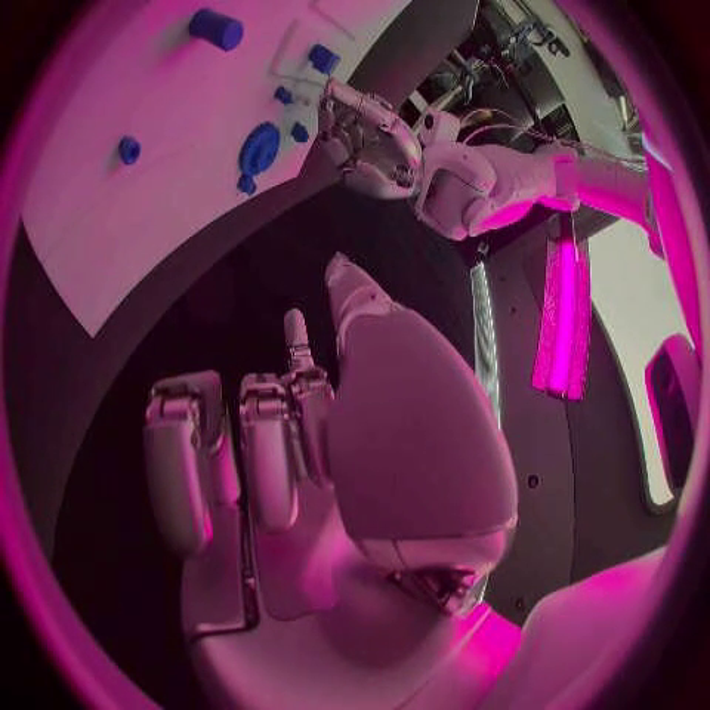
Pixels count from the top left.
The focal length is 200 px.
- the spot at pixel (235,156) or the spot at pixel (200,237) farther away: The spot at pixel (200,237)
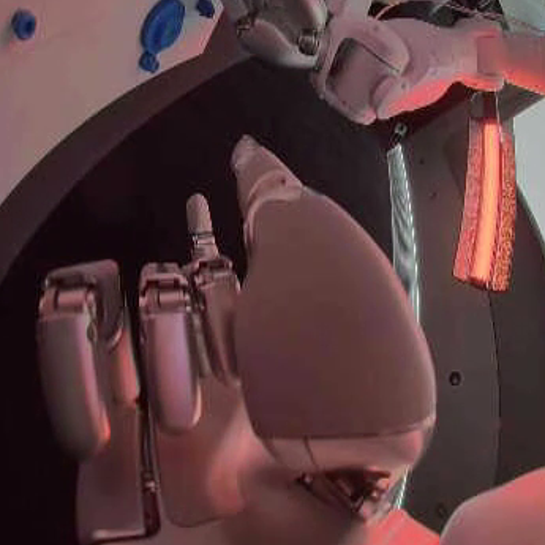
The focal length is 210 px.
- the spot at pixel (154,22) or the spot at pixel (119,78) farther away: The spot at pixel (119,78)
